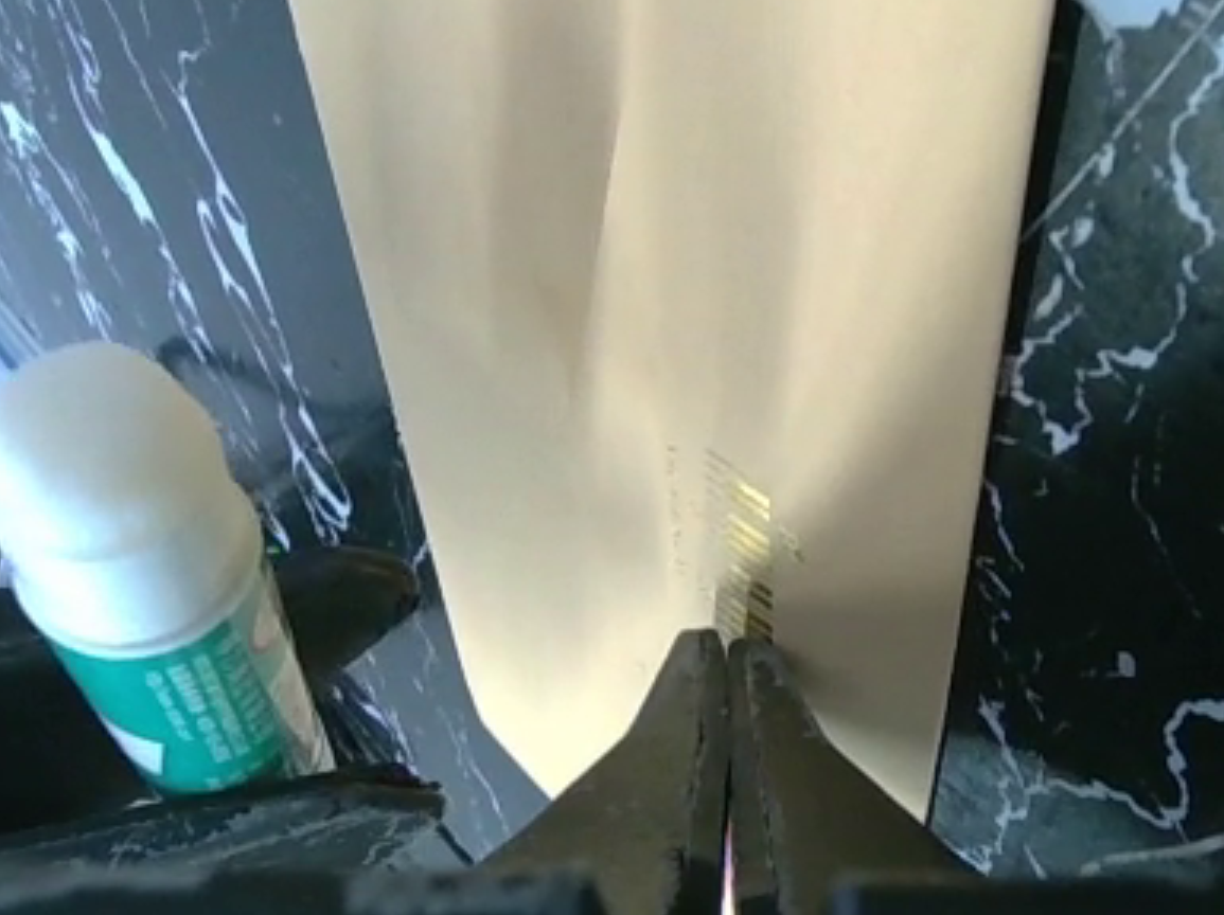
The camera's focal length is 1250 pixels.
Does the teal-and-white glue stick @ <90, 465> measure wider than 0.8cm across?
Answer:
Yep
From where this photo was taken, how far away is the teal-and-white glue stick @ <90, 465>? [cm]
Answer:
8.7
